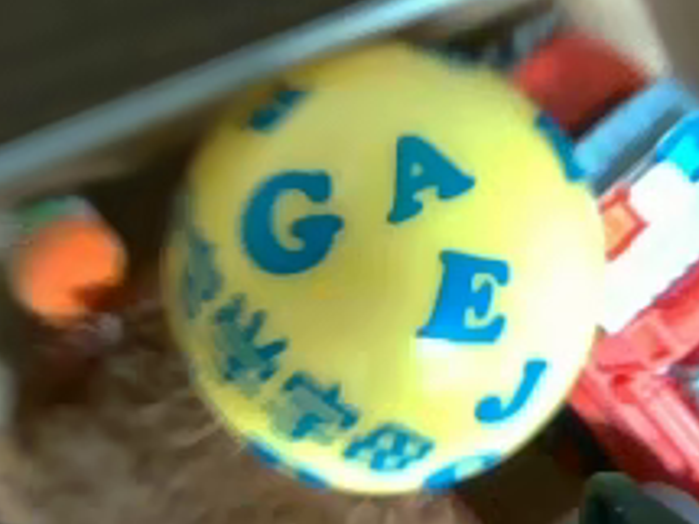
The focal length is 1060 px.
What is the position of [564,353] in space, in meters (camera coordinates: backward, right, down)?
(-0.157, 0.030, 0.013)

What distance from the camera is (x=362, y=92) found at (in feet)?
0.520

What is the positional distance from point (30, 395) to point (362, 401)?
0.066m

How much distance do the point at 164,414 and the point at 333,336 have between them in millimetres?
38

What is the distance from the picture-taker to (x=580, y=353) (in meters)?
0.161

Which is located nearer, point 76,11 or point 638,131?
point 638,131

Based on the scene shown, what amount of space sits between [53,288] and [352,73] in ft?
0.232

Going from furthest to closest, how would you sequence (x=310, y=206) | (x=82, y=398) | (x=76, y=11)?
1. (x=76, y=11)
2. (x=82, y=398)
3. (x=310, y=206)

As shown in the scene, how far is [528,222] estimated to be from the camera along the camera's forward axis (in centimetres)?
15.4

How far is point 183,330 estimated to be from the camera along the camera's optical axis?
0.542 feet

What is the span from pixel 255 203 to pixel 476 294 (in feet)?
0.113

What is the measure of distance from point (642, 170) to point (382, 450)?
6.5cm

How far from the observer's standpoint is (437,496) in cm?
18.9

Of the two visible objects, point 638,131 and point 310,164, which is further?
point 638,131

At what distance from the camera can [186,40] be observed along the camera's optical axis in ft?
0.783

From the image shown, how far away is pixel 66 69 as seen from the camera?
23.4 cm

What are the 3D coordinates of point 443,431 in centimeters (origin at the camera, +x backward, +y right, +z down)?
(-15.1, 1.3, 2.3)

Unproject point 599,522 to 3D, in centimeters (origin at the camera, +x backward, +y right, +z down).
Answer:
(-9.5, 2.1, 2.2)

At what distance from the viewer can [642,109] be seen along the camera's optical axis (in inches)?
6.98

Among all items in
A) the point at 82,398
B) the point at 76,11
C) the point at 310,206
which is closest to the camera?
the point at 310,206

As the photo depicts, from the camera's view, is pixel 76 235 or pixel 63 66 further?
pixel 63 66

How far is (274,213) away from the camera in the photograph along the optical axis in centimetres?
15.4

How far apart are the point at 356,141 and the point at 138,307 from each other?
0.185 ft
